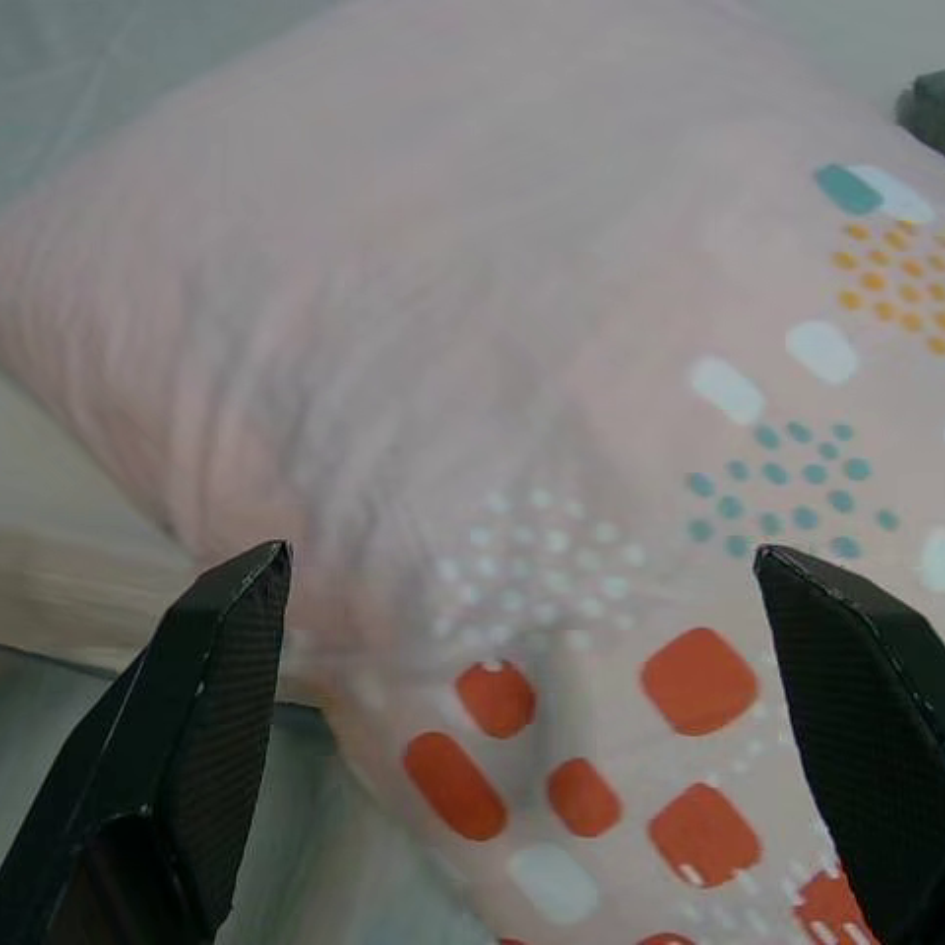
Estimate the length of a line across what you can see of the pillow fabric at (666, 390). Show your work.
Physical size ≈ 28.4 cm
Endpoints: (321, 700), (931, 154)
Size in pixels = √((931 − 321)² + (700 − 154)²) = 819 px
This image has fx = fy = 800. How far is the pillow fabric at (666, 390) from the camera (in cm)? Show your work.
Distance = focal length × physical size / size in pixels = 800 × 28.4 / 819 = 27.7 cm
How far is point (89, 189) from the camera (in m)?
0.307
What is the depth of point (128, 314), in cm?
28.4
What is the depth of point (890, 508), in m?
0.226
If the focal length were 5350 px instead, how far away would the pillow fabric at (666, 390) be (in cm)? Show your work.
Distance = focal length × physical size / size in pixels = 5350 × 28.4 / 819 = 185.5 cm
